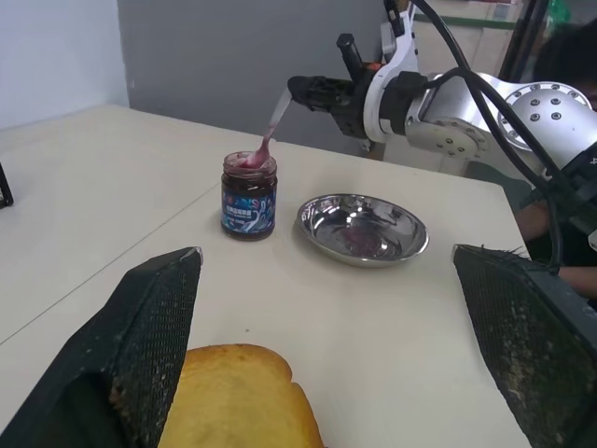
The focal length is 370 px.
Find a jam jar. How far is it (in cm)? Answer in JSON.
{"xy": [247, 219], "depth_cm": 36.4}
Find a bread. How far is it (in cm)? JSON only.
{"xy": [237, 399], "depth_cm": 20.1}
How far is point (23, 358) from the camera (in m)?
0.237
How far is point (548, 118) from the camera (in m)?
0.248
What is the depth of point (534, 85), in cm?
26.3
